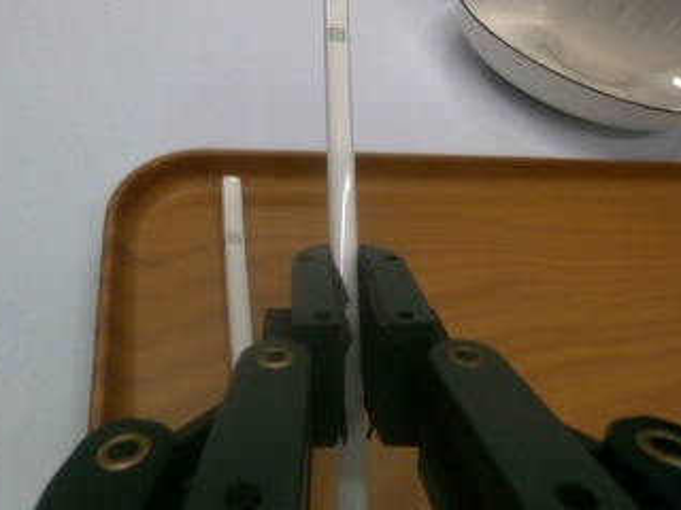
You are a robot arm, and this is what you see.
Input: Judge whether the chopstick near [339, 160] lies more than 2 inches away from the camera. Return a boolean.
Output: true
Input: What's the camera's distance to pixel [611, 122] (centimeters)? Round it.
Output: 26 centimeters
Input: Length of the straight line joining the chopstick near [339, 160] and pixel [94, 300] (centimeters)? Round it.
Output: 9 centimeters
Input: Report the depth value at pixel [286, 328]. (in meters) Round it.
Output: 0.08 meters
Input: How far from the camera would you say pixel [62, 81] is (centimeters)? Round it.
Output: 20 centimeters
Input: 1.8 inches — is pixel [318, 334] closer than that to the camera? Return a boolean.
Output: false
